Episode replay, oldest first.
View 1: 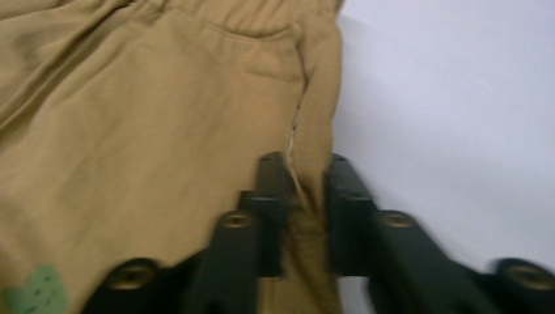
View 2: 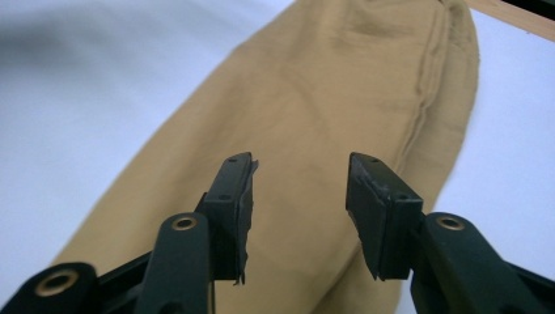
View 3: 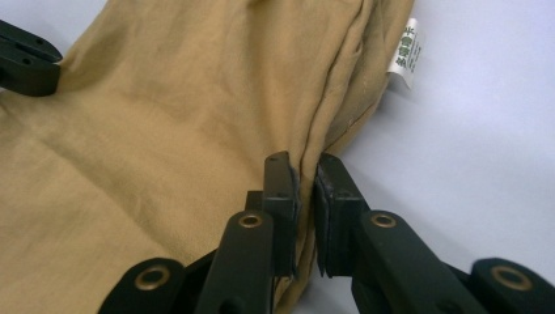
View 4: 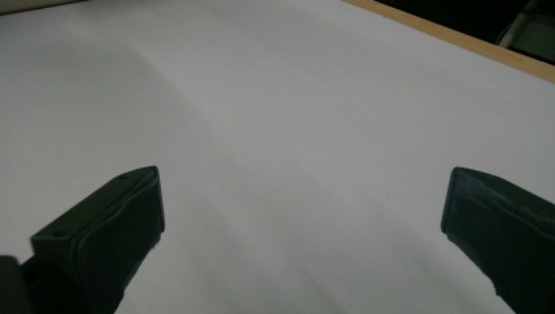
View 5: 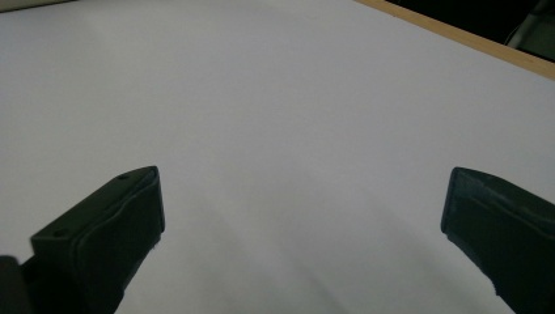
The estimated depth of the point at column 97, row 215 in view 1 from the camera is 10.2 cm.
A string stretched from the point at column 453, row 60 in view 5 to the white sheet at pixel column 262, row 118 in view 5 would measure 21.8 cm.
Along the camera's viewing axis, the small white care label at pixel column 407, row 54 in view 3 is 9.8 cm out.
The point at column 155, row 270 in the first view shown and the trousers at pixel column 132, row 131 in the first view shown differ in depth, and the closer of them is the point at column 155, row 270 in the first view shown.
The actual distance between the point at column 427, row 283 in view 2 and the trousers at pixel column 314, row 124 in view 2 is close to 15.3 cm.
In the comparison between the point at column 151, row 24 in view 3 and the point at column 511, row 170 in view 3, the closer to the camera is the point at column 511, row 170 in view 3.
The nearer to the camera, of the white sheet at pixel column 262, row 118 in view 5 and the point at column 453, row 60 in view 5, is the white sheet at pixel column 262, row 118 in view 5.
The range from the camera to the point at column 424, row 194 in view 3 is 11.3 cm.
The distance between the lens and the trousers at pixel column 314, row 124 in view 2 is 20.8 cm.
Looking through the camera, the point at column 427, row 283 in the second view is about 6.5 cm away.
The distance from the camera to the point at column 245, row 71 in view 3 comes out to 11.5 cm.
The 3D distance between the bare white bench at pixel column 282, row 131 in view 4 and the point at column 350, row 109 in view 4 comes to 6.3 cm.
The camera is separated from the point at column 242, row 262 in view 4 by 14.0 cm.
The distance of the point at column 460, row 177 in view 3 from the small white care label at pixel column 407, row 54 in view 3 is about 5.5 cm.
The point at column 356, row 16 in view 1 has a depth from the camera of 15.5 cm.
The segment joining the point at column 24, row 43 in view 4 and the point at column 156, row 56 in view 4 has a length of 12.9 cm.
